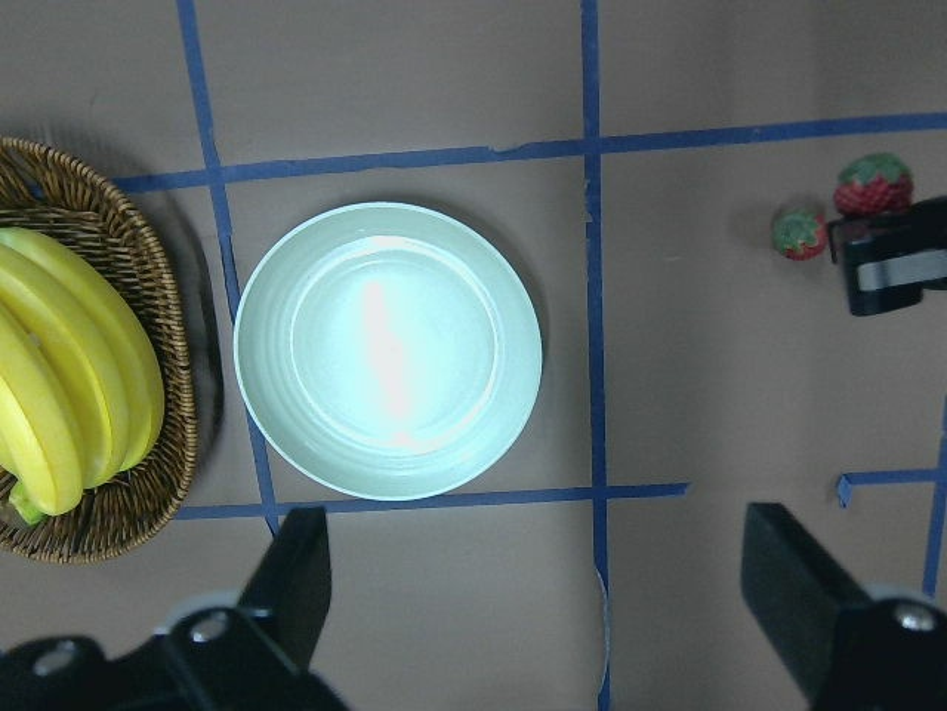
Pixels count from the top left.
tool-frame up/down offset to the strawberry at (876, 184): 8.1 cm up
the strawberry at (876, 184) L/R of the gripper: Right
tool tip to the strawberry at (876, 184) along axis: 15.9 cm
